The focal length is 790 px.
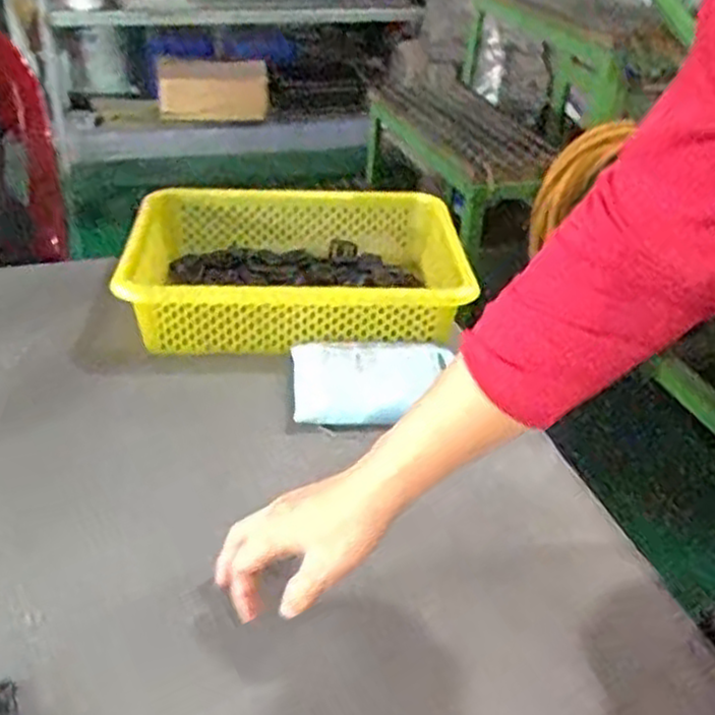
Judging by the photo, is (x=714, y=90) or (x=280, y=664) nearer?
(x=714, y=90)

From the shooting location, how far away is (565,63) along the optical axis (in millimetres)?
2290

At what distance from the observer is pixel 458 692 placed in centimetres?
51.5

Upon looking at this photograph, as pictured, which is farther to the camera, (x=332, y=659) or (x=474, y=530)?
(x=474, y=530)

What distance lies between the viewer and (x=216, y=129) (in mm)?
2798

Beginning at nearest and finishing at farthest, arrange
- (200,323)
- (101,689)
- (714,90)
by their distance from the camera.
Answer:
(714,90) < (101,689) < (200,323)

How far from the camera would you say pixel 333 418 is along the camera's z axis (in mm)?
713

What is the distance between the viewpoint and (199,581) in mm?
576

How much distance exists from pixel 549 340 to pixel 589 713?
0.250 meters

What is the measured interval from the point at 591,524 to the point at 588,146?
1.138 metres

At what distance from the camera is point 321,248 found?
0.974 meters

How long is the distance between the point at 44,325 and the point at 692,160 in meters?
0.712

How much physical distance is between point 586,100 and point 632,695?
6.733 feet

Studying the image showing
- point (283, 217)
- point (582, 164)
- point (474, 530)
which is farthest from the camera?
point (582, 164)

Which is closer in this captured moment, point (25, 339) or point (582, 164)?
point (25, 339)

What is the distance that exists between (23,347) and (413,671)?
53.6 centimetres

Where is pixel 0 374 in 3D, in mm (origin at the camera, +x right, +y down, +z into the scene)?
(-361, 17, 789)

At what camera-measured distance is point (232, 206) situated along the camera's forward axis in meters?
0.951

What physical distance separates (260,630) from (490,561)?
188 mm

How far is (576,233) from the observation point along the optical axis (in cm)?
41.8

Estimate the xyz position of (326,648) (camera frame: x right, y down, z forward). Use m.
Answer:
(-0.021, 0.198, 0.537)

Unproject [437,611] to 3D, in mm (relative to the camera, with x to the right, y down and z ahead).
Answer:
(58, 183, 572)

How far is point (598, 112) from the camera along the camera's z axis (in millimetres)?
2290
